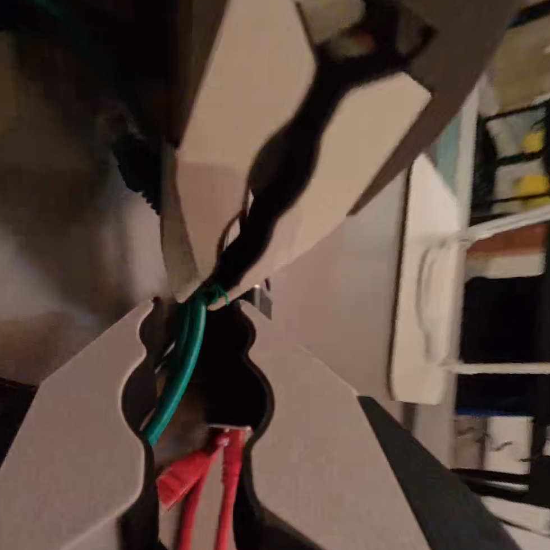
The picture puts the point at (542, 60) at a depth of 377.8 centimeters.
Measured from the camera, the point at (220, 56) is 11.8 centimeters away.
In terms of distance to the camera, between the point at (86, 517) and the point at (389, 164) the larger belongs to the point at (389, 164).
